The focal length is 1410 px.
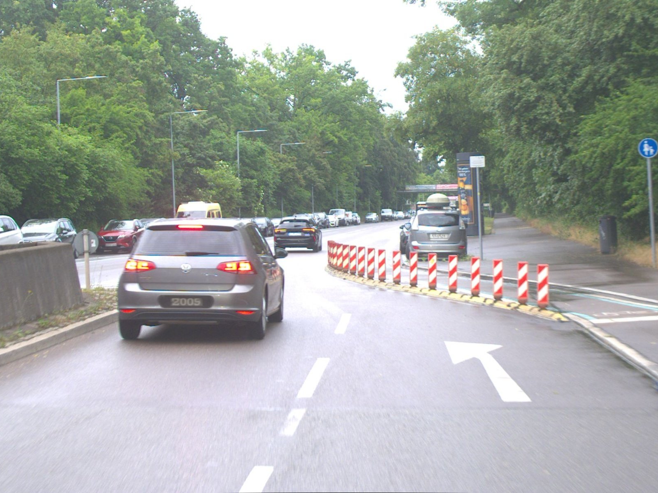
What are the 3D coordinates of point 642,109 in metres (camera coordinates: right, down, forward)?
(6.99, -3.03, 31.39)

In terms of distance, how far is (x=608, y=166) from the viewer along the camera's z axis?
3297 cm

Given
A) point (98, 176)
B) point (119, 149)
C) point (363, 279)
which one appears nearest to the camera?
point (363, 279)

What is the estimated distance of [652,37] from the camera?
112ft

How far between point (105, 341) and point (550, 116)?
20.3 m

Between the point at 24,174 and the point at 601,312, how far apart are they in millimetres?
43781

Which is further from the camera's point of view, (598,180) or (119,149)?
(119,149)

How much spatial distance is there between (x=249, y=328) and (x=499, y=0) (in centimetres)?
4132

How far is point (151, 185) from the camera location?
75.3m

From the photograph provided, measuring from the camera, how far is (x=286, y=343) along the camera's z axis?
16.7m

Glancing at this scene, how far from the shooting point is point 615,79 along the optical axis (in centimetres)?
3516

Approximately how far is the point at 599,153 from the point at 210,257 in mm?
18940

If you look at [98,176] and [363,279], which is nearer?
[363,279]

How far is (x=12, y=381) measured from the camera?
1305 cm

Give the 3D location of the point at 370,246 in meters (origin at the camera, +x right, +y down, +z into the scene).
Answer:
(0.89, 0.01, 29.90)

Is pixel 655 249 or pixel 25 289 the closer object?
pixel 25 289

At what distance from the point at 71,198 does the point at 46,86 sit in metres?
11.1

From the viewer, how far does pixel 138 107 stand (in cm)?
8002

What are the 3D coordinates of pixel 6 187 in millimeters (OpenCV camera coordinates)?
(-13222, -2385, 57787)

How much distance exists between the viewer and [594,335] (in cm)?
1732

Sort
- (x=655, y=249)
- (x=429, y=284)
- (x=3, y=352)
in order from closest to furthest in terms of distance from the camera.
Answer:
(x=3, y=352) → (x=429, y=284) → (x=655, y=249)

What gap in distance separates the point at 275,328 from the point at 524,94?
18293 mm

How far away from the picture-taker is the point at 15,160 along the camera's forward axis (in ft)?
197
